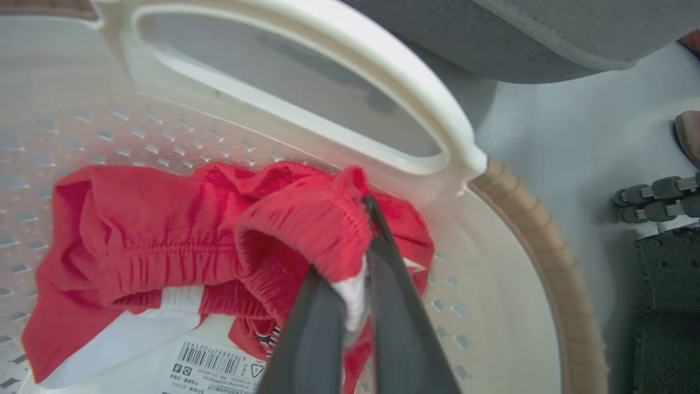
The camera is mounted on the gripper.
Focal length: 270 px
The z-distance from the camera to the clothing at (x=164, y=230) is 114 millimetres.
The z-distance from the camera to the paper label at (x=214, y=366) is 170 millimetres.
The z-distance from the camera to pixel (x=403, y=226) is 112 millimetres.
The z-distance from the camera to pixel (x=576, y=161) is 325 millimetres.
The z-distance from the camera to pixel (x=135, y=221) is 110 millimetres.
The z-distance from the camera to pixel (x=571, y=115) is 343 millimetres.
